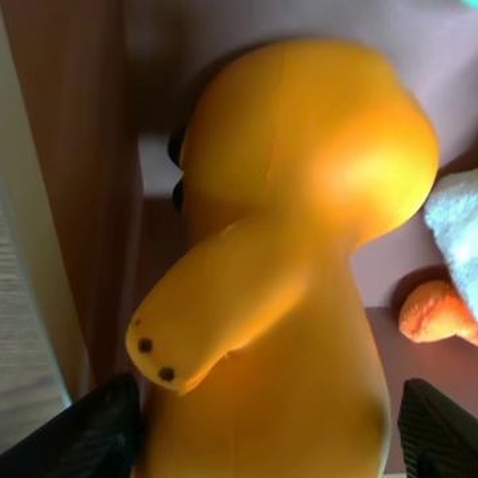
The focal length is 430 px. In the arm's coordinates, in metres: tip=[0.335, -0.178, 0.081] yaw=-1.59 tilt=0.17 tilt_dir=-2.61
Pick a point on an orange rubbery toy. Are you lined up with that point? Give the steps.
Orange rubbery toy: pixel (311, 158)
Spot straight below the gripper: (250, 201)
Offset right in the picture ~ 0.012 m
Offset up in the picture ~ 0.041 m
Picture right, in the arm's axes = (cos(yaw), sin(yaw)) = (cos(-1.59), sin(-1.59)) = (-0.019, -1.000)
Picture up, in the arm's axes = (-sin(yaw), cos(yaw)) = (1.000, -0.019)
Move = offset right * picture right + offset up * picture up = 0.012 * (-0.019, -1.000) + 0.041 * (1.000, -0.019) = (0.041, -0.013) m
Target = tip + move = (0.335, -0.178) + (0.041, -0.013) = (0.376, -0.191) m
Length of the move = sqrt(0.041**2 + (-0.013)**2) = 0.043 m
Lined up (within 0.02 m)? 0.043 >= 0.02, so no
